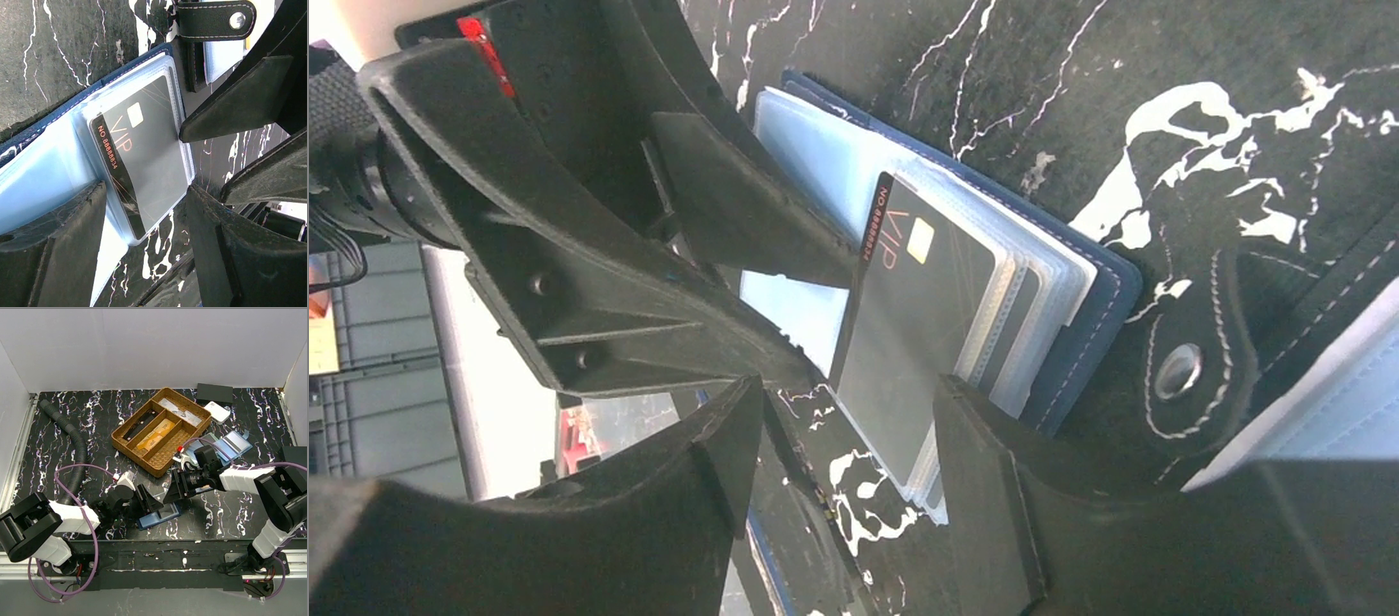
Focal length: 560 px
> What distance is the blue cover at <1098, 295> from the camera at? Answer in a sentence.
Looking through the camera, the blue cover at <1098, 295> is about 12.5 centimetres away.
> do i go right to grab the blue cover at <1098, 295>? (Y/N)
Y.
